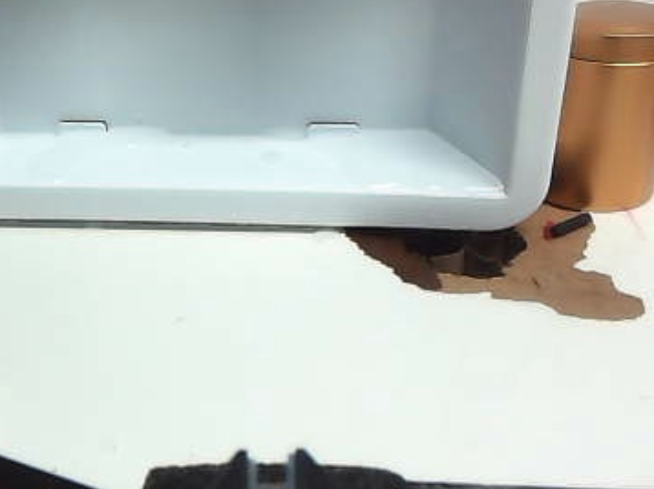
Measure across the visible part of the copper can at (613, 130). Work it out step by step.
True size ≈ 7.4 cm
Edge pixels: (601, 213), (634, 2)
Size in the image = √((634 − 601)² + (213 − 2)²) = 214 px
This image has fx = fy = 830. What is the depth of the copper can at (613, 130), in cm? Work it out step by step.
Distance from the camera = focal length × true size / size in the image = 830 × 7.4 / 214 = 28.7 cm
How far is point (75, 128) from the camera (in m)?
0.333
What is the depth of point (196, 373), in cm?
24.0
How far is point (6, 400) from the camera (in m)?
0.235
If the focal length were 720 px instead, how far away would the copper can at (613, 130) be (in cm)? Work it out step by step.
Distance from the camera = focal length × true size / size in the image = 720 × 7.4 / 214 = 24.9 cm
